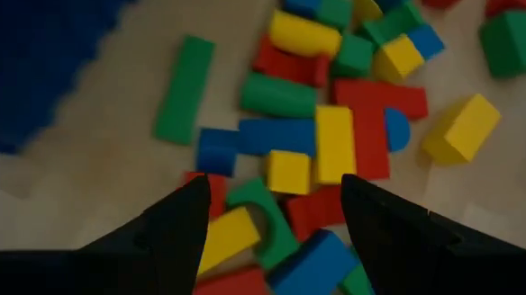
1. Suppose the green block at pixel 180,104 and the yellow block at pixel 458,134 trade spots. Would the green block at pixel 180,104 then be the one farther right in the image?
yes
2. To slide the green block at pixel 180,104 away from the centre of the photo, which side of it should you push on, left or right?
right
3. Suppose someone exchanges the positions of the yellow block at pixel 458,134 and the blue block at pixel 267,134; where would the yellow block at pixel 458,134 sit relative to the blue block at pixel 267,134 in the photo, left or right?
left
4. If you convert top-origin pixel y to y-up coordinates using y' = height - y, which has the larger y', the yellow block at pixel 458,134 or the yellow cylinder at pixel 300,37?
the yellow cylinder
